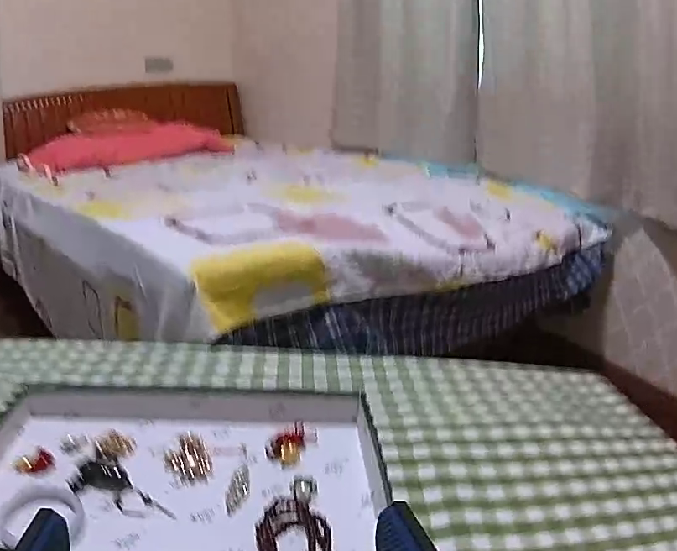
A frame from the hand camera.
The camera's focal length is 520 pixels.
Which of pixel (x=127, y=505) and pixel (x=253, y=401) is at the greater distance from the camera? pixel (x=253, y=401)
Is it pixel (x=361, y=311) or pixel (x=526, y=392) that's closer to the camera? pixel (x=526, y=392)
What's the as-the-crow-flies distance from pixel (x=201, y=365) to pixel (x=278, y=57)? Report lengths in centimetres. 247.2 centimeters
what's the real distance pixel (x=361, y=311) to pixel (x=292, y=68)
Report lengths in centimetres. 214.6 centimeters
Say the depth of pixel (x=201, y=365). Report lengths in centimetres. 58.7 centimeters
